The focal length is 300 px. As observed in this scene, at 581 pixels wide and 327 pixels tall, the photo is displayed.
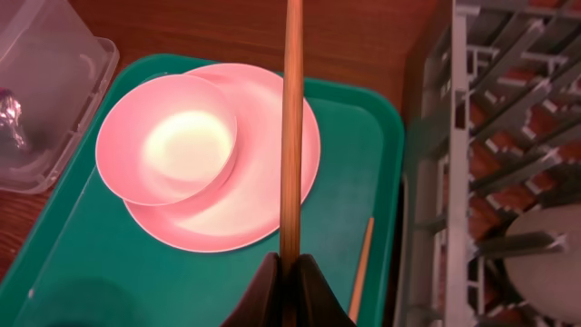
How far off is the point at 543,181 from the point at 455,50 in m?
0.159

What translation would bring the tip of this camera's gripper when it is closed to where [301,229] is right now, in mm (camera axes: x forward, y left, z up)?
(162, -12, -24)

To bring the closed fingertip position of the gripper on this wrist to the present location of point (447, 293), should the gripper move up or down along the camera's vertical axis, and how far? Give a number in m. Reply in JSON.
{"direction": "down", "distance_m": 0.031}

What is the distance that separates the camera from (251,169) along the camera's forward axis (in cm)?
27.4

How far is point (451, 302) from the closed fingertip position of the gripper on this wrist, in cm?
10.1

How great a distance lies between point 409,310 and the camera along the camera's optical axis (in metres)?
0.192

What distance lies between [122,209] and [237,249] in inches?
4.58

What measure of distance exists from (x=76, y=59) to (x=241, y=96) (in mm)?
176

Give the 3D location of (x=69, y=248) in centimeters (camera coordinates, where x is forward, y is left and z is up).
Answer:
(26.1, 19.6, -7.7)

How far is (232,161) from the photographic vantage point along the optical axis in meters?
0.263

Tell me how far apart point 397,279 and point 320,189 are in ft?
0.317

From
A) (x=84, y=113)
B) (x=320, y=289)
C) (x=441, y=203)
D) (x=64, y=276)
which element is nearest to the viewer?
(x=320, y=289)

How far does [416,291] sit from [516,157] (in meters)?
0.162

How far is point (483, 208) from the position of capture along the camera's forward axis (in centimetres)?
25.6

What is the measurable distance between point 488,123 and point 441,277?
141mm

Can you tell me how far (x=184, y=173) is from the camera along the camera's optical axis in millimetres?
272

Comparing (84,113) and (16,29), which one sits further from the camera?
(84,113)

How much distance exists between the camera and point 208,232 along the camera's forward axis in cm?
25.0

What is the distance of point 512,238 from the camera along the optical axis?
19.0 cm

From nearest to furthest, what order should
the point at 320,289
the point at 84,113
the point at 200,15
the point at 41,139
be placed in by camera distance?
the point at 320,289 → the point at 41,139 → the point at 84,113 → the point at 200,15

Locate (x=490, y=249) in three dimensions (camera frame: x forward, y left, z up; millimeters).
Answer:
(211, -146, -63)

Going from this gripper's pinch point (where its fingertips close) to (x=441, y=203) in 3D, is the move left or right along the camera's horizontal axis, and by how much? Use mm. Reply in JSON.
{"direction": "right", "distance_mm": 103}

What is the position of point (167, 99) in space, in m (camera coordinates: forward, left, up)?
(0.278, 0.114, 0.059)

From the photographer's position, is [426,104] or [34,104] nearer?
[426,104]

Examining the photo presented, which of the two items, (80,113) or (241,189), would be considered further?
(80,113)

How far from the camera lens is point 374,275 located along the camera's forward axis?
23.5cm

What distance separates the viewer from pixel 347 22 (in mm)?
348
